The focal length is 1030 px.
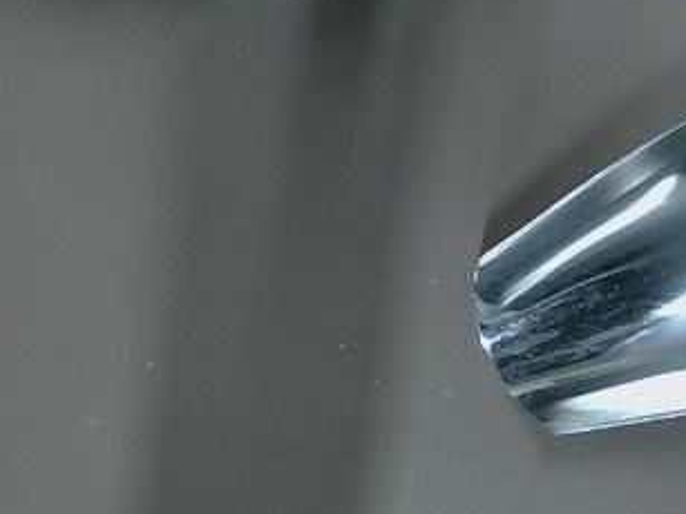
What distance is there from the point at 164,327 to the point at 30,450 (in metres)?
0.074

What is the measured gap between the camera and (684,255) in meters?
0.347

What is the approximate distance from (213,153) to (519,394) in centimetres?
14.7

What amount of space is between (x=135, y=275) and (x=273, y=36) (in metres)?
0.106

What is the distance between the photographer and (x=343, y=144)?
0.391 m

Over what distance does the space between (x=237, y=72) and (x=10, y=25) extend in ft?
0.299

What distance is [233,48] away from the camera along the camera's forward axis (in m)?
0.397

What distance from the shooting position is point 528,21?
37.6 cm

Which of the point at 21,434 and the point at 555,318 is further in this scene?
the point at 21,434

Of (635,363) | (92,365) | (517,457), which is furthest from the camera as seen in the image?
(92,365)

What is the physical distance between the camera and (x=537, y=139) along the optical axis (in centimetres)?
37.7

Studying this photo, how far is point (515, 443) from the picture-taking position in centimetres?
38.4

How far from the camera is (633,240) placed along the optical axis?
13.79 inches

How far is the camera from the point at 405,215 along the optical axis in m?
0.388

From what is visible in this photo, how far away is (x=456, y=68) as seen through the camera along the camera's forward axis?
381 millimetres

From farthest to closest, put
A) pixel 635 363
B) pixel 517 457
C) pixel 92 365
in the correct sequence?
pixel 92 365 → pixel 517 457 → pixel 635 363

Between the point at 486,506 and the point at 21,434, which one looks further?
the point at 21,434

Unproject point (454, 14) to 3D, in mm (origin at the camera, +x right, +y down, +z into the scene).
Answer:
(41, -90, 381)

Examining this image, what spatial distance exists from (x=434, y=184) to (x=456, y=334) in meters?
0.057

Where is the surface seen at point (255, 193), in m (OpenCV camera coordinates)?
(-0.033, -0.024, 0.398)

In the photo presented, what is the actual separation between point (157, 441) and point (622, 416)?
17.8cm

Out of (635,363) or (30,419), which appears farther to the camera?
(30,419)

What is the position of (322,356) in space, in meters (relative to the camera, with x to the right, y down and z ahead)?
(-0.007, 0.038, 0.396)
